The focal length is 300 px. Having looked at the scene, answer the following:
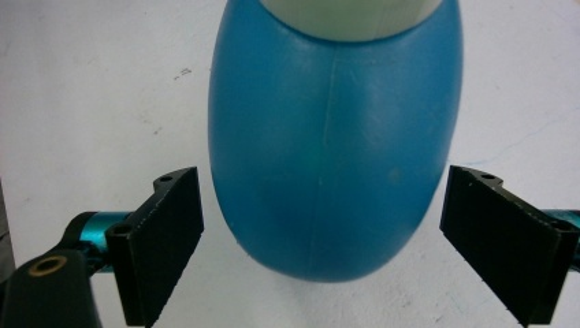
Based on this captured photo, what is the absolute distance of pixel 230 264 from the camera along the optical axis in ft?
0.653

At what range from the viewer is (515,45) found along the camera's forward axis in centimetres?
25.2

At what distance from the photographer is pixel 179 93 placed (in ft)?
0.815

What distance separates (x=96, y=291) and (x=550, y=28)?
414mm

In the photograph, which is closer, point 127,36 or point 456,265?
point 456,265

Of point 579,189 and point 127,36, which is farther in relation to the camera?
point 127,36

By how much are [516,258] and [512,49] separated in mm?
254

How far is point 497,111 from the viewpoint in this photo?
9.07 inches

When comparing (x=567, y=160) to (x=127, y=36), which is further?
(x=127, y=36)

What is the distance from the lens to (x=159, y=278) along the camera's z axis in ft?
0.242

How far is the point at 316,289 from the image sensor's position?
0.628 feet

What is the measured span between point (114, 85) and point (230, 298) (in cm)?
20.2

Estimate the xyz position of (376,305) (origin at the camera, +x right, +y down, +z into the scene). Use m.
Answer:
(0.056, 0.089, 0.187)

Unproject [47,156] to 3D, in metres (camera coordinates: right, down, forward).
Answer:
(-0.192, -0.007, 0.234)

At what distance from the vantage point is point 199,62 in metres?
0.259

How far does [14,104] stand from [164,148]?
0.146m

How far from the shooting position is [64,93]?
0.833 ft
